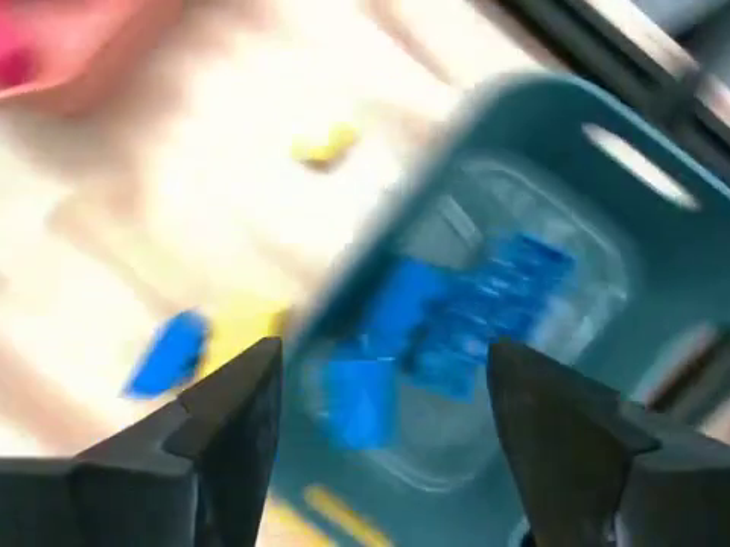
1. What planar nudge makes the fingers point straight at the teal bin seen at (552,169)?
10.0 cm to the right and 1.9 cm up
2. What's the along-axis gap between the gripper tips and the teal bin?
15.7 cm
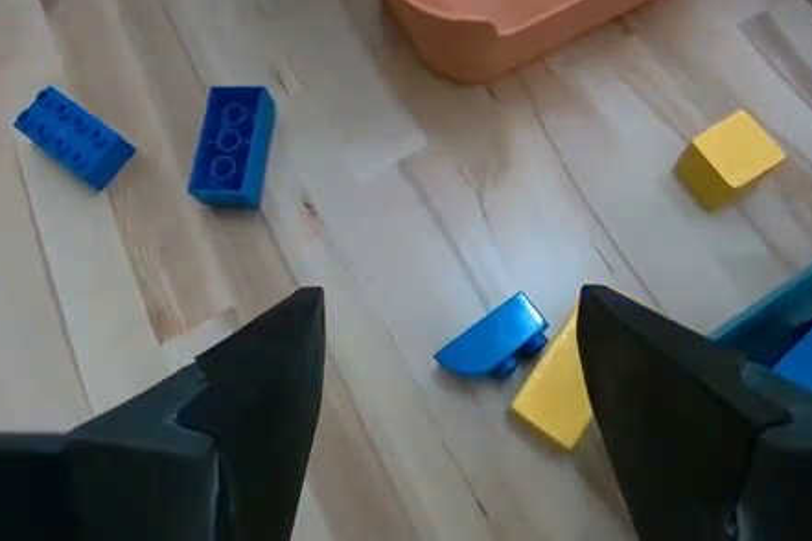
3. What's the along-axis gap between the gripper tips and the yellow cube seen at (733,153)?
16.7 cm
